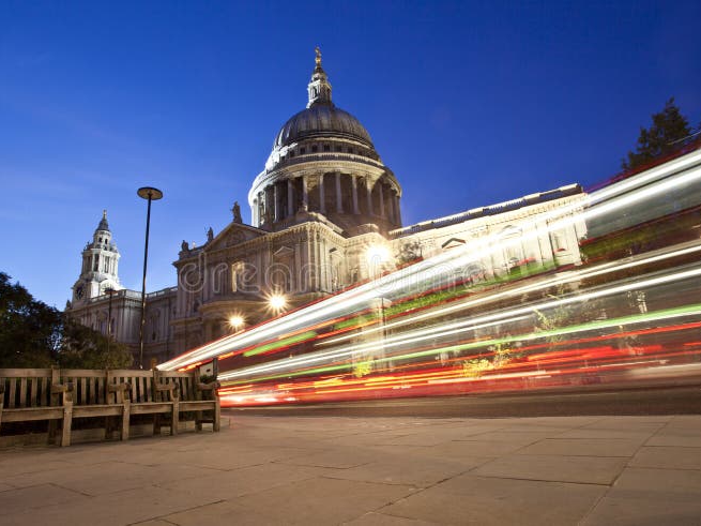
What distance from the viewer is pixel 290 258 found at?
44158 millimetres

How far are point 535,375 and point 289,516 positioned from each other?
17407 millimetres

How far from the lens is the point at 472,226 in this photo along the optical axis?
47426 millimetres

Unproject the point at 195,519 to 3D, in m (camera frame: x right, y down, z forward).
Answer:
(-0.83, 1.37, 2.42)

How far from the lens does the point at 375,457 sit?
14.4 feet

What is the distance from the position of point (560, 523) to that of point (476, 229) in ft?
154

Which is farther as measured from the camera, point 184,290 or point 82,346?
point 184,290

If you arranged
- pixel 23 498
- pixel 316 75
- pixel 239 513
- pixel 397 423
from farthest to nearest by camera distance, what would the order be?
1. pixel 316 75
2. pixel 397 423
3. pixel 23 498
4. pixel 239 513

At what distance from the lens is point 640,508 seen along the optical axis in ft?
7.23

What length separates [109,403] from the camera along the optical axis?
7.60 meters

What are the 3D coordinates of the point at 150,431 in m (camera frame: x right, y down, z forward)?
(-3.72, 3.12, 8.39)

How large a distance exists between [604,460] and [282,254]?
138 feet

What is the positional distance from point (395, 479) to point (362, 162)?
198 ft

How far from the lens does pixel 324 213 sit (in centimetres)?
5672

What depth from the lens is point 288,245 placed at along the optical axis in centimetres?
4450

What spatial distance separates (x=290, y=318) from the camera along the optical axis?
85.7ft

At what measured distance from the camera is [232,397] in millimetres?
26894

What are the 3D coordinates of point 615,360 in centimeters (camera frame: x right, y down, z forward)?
(973, 357, 1699)

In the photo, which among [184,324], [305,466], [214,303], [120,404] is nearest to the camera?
[305,466]

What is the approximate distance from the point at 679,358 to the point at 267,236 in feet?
119

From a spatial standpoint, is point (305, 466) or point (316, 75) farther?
point (316, 75)

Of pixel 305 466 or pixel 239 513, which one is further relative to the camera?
pixel 305 466

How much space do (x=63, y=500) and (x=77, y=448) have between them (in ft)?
13.5
